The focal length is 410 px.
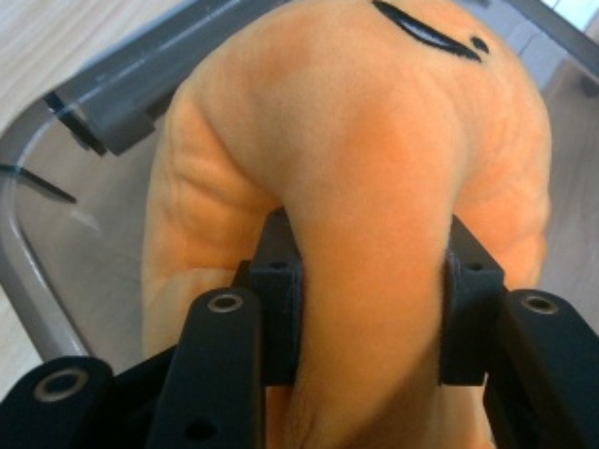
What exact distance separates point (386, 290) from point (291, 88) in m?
0.045

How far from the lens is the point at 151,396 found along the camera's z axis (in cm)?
6.8

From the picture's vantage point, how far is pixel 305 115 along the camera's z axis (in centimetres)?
8.4

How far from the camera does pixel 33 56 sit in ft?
0.936

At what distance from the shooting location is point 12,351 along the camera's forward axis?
0.227m

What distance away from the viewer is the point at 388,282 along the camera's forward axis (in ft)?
0.250

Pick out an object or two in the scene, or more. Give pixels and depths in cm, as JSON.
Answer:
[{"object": "plush", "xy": [364, 187], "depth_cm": 7.8}]

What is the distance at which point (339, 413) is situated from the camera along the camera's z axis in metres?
0.077

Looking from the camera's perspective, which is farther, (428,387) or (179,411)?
(428,387)

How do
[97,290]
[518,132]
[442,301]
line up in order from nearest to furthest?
[442,301] < [518,132] < [97,290]

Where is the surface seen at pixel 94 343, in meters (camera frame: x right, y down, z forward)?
(-0.109, 0.064, 0.225)

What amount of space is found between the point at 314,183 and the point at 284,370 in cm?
3.7

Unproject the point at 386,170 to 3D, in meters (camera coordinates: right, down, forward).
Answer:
(0.017, -0.010, 0.077)

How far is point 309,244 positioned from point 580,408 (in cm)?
5.0

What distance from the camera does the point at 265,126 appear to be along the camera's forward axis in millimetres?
92

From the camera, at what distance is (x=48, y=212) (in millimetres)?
248

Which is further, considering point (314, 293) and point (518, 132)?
point (518, 132)

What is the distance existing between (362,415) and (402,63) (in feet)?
0.227
